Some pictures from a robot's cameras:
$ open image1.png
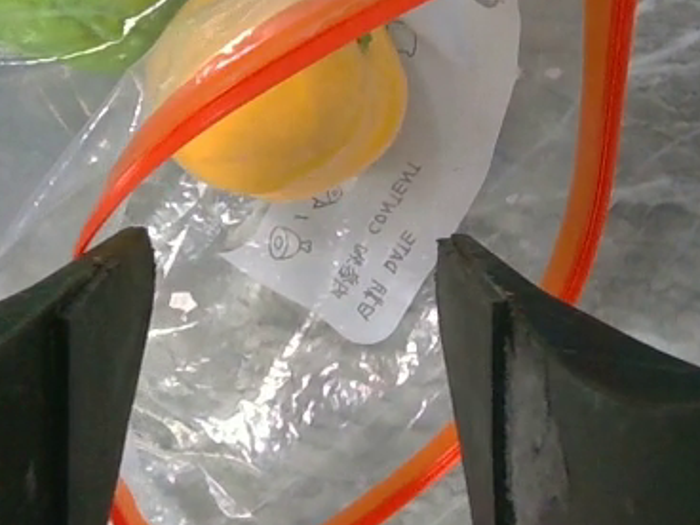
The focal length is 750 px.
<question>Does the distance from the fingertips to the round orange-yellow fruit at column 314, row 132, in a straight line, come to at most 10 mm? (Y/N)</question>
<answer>N</answer>
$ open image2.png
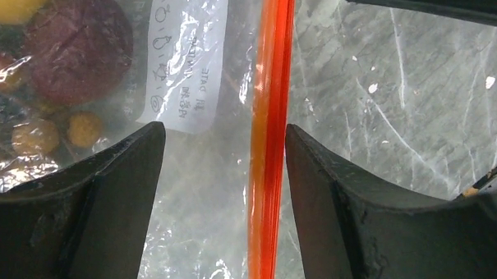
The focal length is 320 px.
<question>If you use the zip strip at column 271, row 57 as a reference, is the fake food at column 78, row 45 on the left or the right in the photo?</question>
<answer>Left</answer>
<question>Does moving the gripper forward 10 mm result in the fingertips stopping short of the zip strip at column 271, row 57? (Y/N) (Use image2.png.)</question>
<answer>Y</answer>
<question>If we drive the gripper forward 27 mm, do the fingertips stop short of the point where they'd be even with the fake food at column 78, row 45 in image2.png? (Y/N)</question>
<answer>Y</answer>
